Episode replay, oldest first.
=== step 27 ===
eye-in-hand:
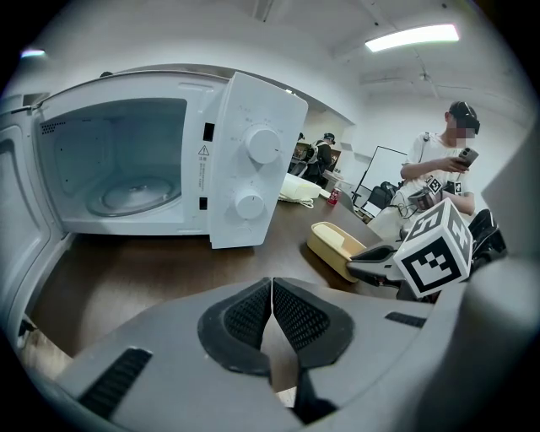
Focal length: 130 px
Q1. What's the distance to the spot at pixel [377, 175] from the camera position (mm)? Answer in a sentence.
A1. Its depth is about 2054 mm.

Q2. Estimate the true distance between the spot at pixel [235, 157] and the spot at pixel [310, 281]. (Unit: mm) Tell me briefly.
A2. Around 233 mm, point to point.

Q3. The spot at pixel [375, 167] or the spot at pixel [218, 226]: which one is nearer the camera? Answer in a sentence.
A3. The spot at pixel [218, 226] is closest.

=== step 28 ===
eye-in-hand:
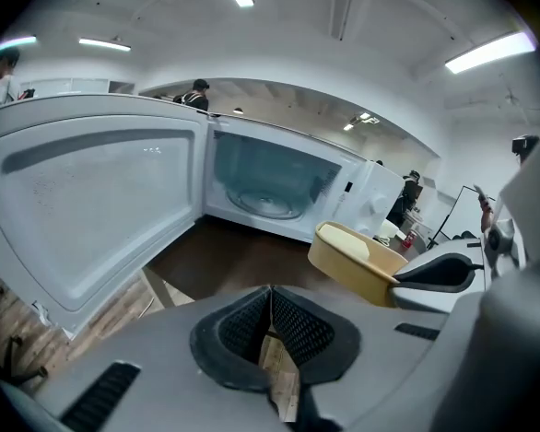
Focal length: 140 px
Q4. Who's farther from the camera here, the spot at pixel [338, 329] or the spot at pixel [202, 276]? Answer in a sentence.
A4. The spot at pixel [202, 276] is further.

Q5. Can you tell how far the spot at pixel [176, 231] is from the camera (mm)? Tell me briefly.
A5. Somewhere near 254 mm.

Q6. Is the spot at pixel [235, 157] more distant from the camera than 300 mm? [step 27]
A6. no

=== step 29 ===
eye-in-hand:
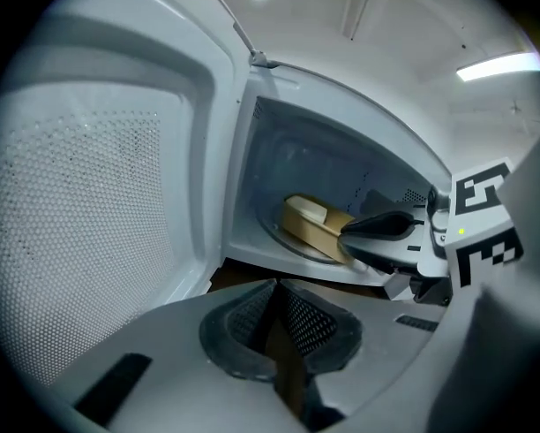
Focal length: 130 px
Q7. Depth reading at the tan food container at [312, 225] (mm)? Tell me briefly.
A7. Looks like 192 mm.

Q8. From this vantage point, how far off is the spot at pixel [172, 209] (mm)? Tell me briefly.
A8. Close to 77 mm.

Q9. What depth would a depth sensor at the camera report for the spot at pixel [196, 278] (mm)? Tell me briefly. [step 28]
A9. Depth: 215 mm.

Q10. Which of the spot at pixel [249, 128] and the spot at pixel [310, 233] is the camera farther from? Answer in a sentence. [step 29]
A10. The spot at pixel [310, 233] is further.

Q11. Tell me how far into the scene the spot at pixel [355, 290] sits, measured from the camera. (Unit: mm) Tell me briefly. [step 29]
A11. About 212 mm from the camera.

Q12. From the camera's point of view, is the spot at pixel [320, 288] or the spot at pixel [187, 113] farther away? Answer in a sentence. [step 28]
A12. My answer is the spot at pixel [320, 288].

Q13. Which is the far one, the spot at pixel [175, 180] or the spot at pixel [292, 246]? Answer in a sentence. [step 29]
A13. It's the spot at pixel [292, 246].

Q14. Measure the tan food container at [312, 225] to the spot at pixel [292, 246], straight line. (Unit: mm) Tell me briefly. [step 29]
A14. ~49 mm

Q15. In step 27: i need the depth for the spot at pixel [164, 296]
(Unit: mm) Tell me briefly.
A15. About 121 mm from the camera.

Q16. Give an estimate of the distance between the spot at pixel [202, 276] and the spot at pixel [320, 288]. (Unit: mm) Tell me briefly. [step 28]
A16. Best guess: 229 mm.

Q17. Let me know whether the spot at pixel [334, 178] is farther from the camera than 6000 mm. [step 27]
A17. no

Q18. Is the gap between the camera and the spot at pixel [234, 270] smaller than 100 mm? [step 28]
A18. no

